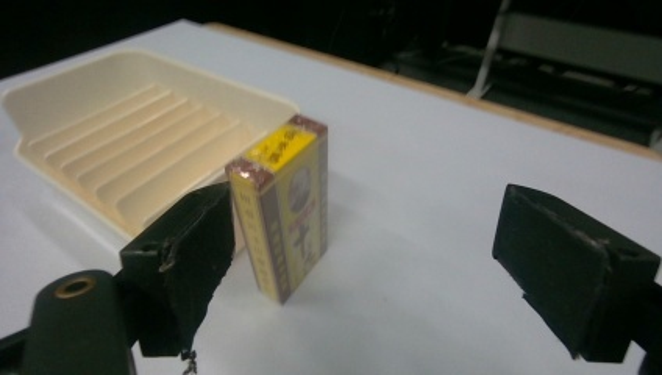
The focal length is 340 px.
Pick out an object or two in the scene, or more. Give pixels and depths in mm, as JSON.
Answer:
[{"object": "cream ribbed tray", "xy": [117, 133], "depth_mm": 304}]

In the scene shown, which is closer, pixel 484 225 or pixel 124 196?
pixel 124 196

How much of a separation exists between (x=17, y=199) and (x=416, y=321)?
0.378m

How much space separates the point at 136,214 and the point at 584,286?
26.1 cm

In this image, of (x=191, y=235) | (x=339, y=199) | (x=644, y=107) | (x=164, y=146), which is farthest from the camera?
(x=644, y=107)

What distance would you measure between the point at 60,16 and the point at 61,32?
1.37 inches

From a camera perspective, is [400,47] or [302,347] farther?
[400,47]

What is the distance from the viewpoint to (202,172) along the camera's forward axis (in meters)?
0.279

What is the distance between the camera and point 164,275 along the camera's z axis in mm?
64

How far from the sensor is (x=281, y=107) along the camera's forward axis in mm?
275

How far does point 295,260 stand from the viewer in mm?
232

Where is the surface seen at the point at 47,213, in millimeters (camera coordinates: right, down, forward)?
(-260, 24, 310)

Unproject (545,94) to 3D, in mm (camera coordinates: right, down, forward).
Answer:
(1104, -475, 1729)

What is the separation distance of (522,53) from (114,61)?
163.6cm

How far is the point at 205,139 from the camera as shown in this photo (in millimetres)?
302

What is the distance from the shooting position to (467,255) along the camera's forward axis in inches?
10.85

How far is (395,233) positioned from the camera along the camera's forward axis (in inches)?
11.49

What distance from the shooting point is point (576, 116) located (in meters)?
1.591
